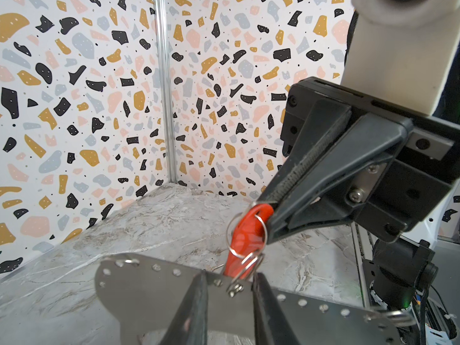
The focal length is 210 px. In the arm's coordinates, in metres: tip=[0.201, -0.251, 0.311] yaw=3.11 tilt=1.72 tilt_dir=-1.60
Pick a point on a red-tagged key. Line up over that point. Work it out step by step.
Red-tagged key: at (249, 236)
Where the gripper would land: (229, 289)
Offset right in the image ≈ 0.008 m
Offset up in the image ≈ 0.006 m
Image right, in the arm's axes = (cos(yaw), sin(yaw)) = (cos(3.11), sin(3.11)) = (-1.000, 0.032)
Image up, in the arm's axes = (-sin(yaw), cos(yaw)) = (-0.032, -1.000)
Move = offset right × image right + offset up × image up = 0.008 × (-1.000, 0.032) + 0.006 × (-0.032, -1.000) = (-0.008, -0.006) m
Goal = tip + move = (0.201, -0.251) + (-0.008, -0.006) = (0.193, -0.257) m
Length of the move = √((-0.008)² + (-0.006)²) = 0.010 m
Already lined up (within 0.02 m)? 0.010 < 0.02, so yes
